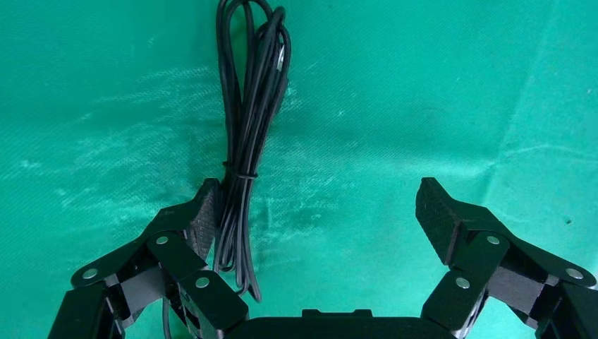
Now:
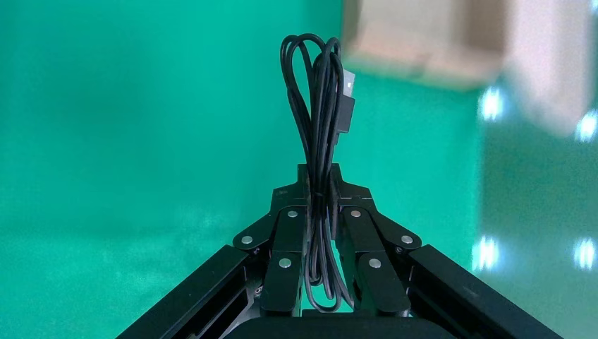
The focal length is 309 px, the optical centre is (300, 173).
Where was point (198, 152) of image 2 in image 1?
out of view
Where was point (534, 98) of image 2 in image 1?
out of view
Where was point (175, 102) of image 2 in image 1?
out of view
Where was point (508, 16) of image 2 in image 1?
out of view
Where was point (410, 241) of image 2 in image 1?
on the gripper
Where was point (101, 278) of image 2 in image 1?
out of view
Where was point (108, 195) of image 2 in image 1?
out of view
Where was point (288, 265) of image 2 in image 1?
on the gripper
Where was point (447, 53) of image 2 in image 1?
out of view
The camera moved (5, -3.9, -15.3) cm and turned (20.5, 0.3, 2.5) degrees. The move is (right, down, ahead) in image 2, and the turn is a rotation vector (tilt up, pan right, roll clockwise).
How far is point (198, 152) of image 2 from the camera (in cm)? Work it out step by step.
Same point in image 1: out of view, so can't triangulate
Depth by eye ≈ 28.9 cm
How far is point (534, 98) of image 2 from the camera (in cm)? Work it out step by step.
Same point in image 1: out of view, so can't triangulate
Depth by eye ≈ 40.4 cm
